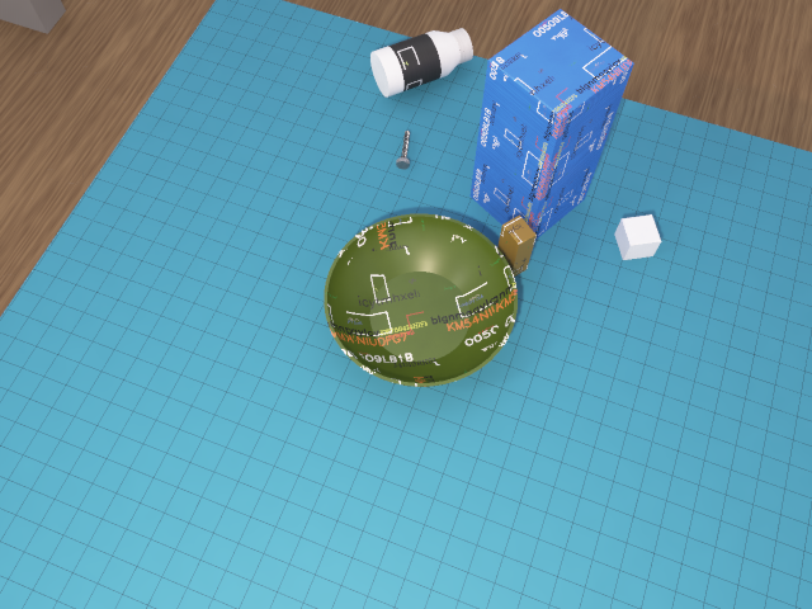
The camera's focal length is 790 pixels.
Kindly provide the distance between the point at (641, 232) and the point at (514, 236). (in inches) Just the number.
5
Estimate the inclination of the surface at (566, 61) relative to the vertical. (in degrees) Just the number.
90
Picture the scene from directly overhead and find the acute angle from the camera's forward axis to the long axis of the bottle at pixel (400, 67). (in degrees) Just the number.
65
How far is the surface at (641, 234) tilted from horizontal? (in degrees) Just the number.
0
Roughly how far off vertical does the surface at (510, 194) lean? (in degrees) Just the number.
0
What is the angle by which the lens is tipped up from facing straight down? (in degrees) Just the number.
26
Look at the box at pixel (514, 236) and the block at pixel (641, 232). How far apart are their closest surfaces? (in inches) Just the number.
3
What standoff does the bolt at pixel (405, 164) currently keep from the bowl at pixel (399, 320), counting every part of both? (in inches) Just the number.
3
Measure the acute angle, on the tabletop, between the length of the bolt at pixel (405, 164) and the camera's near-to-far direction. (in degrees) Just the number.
7
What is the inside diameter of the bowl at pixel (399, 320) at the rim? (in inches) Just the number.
6
